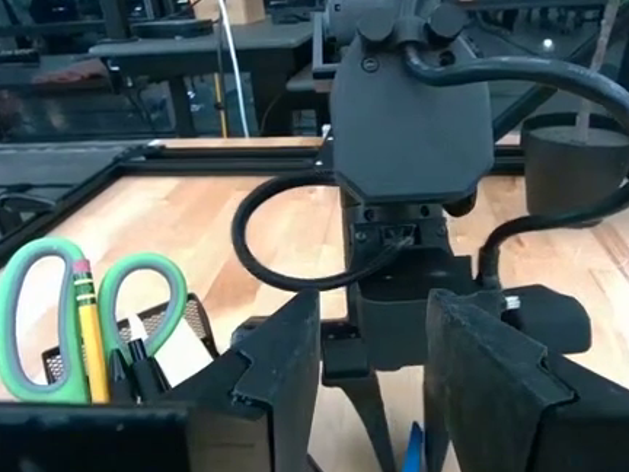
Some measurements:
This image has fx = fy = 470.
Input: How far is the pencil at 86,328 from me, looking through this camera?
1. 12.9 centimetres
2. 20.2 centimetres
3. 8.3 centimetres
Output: 2
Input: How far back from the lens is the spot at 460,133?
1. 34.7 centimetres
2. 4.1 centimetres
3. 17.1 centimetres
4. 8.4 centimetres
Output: 3
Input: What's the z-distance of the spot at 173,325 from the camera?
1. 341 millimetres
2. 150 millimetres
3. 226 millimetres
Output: 3
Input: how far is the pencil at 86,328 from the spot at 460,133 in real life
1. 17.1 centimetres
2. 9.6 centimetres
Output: 1
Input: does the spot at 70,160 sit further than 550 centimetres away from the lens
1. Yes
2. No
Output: 2
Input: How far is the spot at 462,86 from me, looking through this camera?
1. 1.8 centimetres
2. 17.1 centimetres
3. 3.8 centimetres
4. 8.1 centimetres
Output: 2
